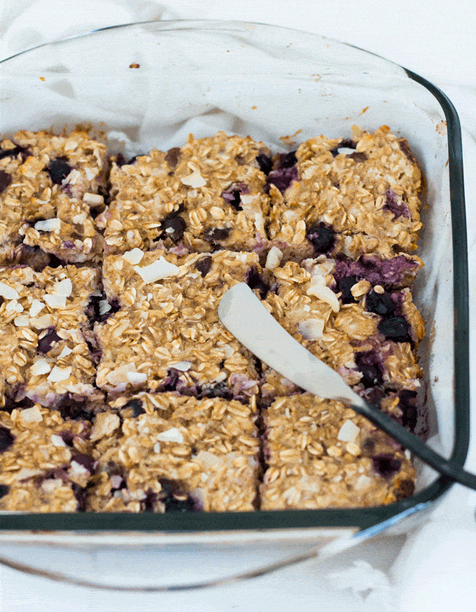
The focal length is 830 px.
please estimate depth for the surface at x=231, y=251
[centimeters] Number only. Answer: 35.6
the depth at the blueberry @ x=369, y=369 (centimeters)? Number only. Answer: 32.5
In this picture, how far from the camera is the coconut flake @ x=157, y=270 (centimeters)? Number only. Answer: 34.7
Tell me how far it is between the blueberry @ x=369, y=369 and the coconut flake @ x=157, y=270. [centimeters] Number only. Answer: 9.7
